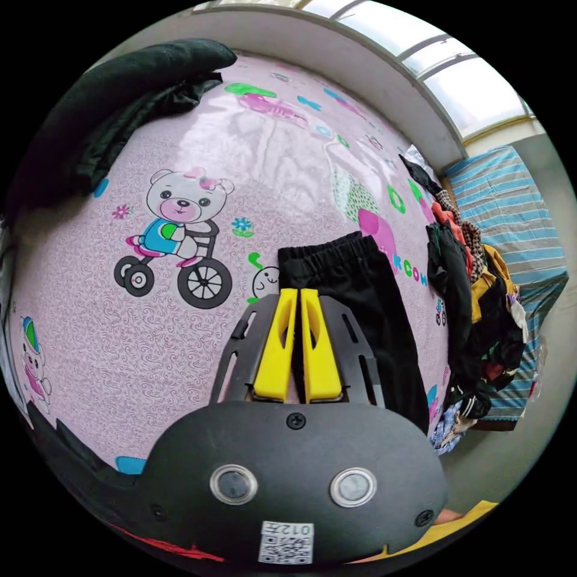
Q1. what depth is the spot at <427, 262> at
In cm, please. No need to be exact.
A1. 48

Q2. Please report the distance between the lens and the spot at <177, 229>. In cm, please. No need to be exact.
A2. 18

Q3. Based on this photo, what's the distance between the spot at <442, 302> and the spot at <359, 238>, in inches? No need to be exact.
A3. 22

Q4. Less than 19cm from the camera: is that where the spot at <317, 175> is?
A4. no

